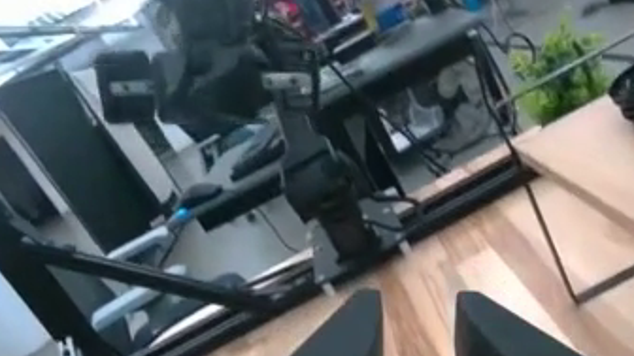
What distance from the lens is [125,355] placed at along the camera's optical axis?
789mm

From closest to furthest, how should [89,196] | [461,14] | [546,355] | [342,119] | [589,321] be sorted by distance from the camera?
1. [546,355]
2. [589,321]
3. [342,119]
4. [461,14]
5. [89,196]

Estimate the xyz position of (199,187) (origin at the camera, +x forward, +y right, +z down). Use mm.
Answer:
(1264, -238, 21)

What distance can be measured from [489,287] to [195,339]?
15.53 inches

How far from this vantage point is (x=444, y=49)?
115.8 centimetres

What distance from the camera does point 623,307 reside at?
1.446 feet

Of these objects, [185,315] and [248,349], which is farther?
[185,315]

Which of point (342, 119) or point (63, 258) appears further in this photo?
point (342, 119)

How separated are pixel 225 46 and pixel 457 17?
839 millimetres

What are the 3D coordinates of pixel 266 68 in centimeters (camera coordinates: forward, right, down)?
(54.8, -4.3, -9.6)

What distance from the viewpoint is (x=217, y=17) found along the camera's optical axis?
53.4 centimetres

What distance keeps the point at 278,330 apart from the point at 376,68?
619mm

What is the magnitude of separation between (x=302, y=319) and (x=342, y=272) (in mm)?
73

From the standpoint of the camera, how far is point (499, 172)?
2.493 feet

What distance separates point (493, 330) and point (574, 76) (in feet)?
2.046

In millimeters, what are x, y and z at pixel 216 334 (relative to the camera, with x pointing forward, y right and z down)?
(762, -125, 197)

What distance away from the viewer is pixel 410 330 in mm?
567

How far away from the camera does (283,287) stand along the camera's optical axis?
0.765 meters

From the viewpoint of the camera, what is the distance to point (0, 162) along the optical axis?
3.483 metres

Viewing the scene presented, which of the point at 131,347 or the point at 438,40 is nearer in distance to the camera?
the point at 131,347

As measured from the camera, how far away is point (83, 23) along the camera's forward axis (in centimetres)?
373.3

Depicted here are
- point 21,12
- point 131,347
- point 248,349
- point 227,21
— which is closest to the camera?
point 227,21

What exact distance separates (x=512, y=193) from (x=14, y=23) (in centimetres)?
364.2
